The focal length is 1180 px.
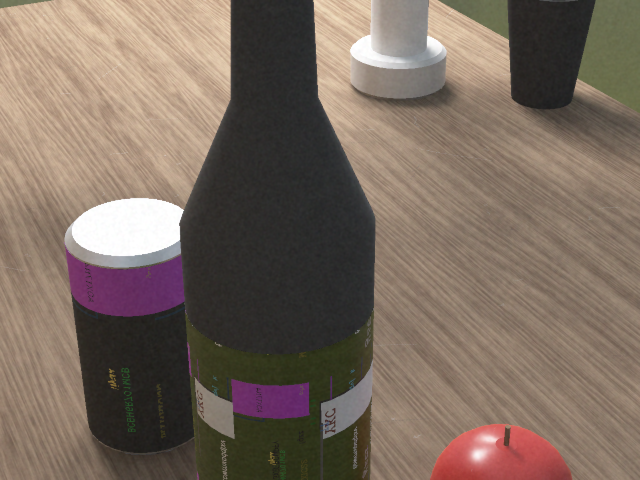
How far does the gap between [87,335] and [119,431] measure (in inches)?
2.24

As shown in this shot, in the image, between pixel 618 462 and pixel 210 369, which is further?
pixel 618 462

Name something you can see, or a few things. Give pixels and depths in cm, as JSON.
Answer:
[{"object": "can", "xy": [132, 324], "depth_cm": 57.4}]

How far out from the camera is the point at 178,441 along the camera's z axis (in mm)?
618

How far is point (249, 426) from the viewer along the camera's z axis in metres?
0.461

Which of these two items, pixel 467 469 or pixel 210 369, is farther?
pixel 467 469

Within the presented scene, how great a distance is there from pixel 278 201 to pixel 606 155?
56.3 cm

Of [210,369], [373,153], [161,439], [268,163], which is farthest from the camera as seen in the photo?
[373,153]

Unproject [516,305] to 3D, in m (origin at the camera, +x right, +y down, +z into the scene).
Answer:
(0.124, 0.041, 0.743)

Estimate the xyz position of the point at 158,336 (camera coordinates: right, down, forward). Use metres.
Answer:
(-0.079, 0.047, 0.581)

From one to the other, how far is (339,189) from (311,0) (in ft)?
0.227

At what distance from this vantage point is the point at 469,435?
1.785ft

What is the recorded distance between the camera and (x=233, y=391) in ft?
1.495

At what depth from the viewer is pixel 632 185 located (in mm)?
884

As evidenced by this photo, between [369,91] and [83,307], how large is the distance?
498 millimetres

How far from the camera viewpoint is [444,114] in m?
0.997

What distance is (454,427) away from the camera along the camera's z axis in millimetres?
639

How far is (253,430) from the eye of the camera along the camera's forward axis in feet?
1.515
